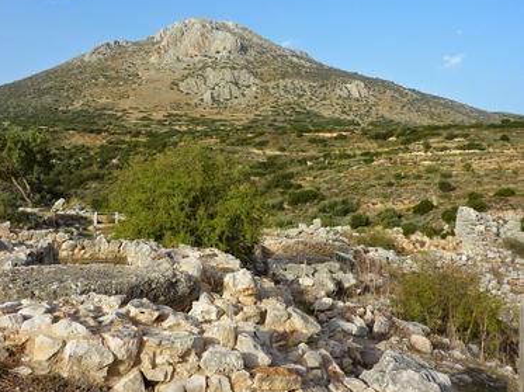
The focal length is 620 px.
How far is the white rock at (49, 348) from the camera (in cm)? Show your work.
Endpoints: (33, 346), (62, 346)
Real size ~ 32.0 cm
Size in pixels = 62 - 33 = 29 px
Distance = focal length * real size / size in pixels = 620 * 32.0 / 29 = 684.1 cm
